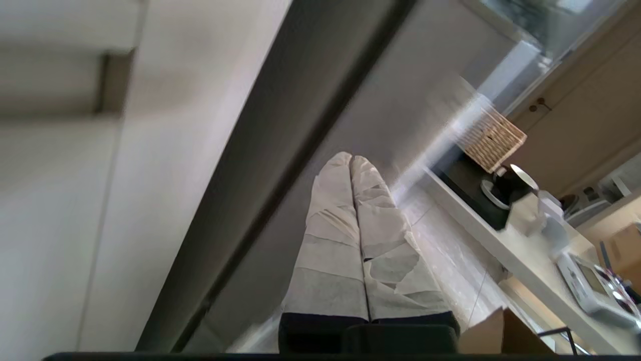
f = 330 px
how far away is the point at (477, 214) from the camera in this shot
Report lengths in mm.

807 mm

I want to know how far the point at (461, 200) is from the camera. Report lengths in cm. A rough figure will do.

82 cm

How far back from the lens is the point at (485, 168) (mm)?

1032 mm

